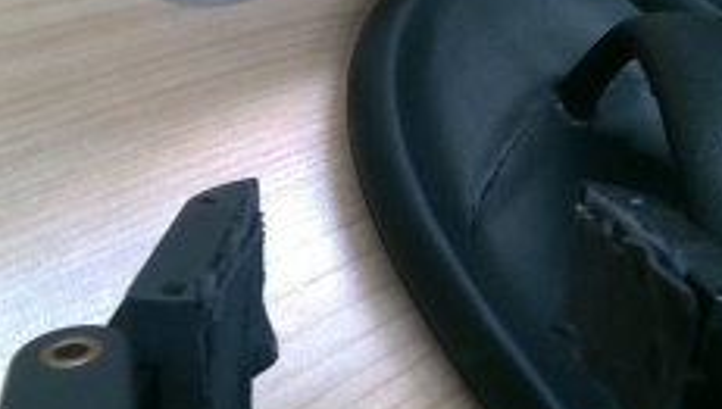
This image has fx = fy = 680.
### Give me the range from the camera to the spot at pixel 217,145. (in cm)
16.9 centimetres.

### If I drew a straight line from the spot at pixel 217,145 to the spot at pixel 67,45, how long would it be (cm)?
4.6 centimetres.

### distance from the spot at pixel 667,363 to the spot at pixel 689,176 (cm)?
7.1 centimetres.

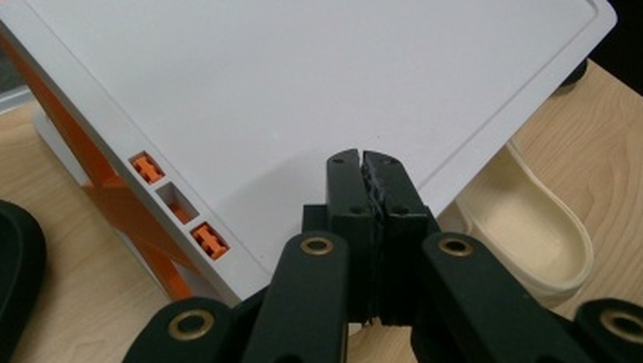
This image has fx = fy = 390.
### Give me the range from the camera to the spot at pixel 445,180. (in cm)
12.3 centimetres.

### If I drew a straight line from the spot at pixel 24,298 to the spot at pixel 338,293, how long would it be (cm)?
23.1 centimetres.

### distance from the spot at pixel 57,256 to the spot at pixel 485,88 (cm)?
26.5 centimetres.

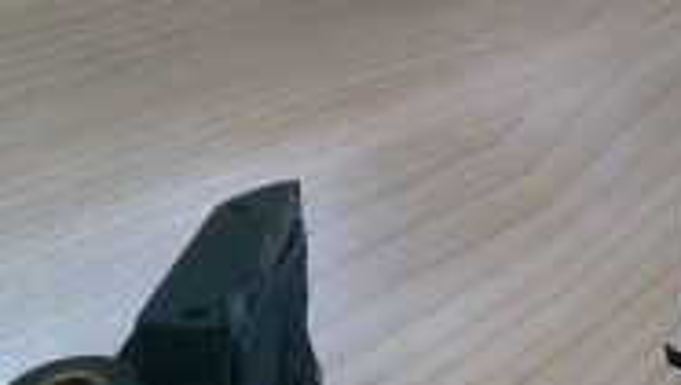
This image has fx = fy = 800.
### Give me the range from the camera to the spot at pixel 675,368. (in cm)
16.7 centimetres.

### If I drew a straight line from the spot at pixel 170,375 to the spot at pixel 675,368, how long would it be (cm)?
13.2 centimetres.

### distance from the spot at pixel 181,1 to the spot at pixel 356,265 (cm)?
7.0 centimetres.

